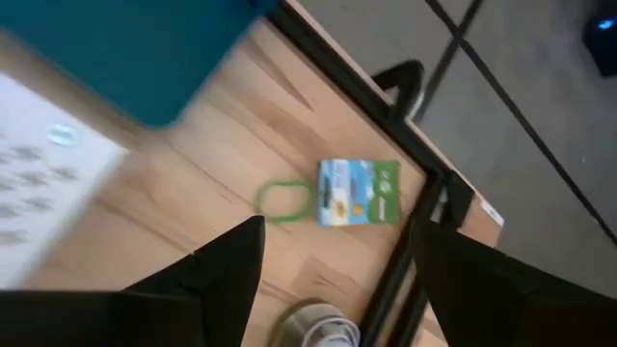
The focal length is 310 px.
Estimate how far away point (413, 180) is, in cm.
43.5
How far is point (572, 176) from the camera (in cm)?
248.5
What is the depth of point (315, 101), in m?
0.366
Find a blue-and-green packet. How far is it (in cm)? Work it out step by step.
Pixel: (359, 193)
Edges: (358, 159), (358, 224)
Apparent span = 224 − 159 = 65 px
Physical span ≈ 7.5 cm
Depth = focal length × physical span ÷ apparent span = 310 × 7.5 ÷ 65 = 35.8 cm
